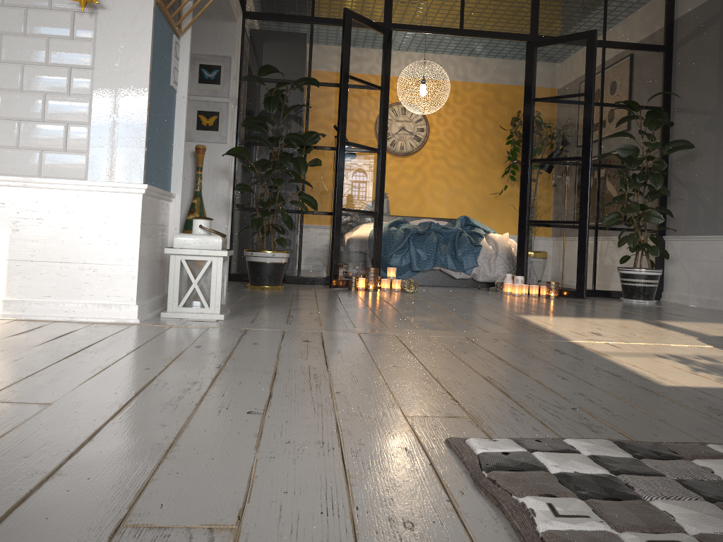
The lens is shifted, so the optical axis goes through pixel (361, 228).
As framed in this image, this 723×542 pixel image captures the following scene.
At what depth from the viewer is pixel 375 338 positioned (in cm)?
258

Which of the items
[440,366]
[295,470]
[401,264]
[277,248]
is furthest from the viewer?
[401,264]

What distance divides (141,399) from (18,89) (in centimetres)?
178

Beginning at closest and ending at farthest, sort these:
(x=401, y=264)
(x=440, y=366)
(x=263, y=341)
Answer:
(x=440, y=366) < (x=263, y=341) < (x=401, y=264)

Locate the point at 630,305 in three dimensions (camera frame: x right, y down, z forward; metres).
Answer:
(2.16, 0.62, 5.01)

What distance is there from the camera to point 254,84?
5515mm

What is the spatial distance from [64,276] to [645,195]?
5050 mm

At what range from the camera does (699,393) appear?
1.83m

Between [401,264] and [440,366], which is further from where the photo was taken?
[401,264]

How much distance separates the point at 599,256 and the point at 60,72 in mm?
4753

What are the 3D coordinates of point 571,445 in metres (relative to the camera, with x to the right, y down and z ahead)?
(0.40, 0.42, 1.20)

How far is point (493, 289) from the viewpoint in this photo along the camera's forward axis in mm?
5836

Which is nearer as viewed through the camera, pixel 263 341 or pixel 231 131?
pixel 263 341

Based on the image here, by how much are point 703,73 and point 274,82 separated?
3719mm

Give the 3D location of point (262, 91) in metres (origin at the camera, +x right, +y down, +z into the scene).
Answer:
(-0.88, -1.21, 5.52)

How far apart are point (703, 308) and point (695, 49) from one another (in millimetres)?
2268

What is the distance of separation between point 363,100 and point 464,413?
416 cm

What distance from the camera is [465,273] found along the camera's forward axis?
6.01 m

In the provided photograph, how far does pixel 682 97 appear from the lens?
5666 mm

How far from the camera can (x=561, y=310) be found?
4282 millimetres

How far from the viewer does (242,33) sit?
550 centimetres

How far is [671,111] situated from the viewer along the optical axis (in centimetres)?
583

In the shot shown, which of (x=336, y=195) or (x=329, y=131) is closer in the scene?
(x=336, y=195)
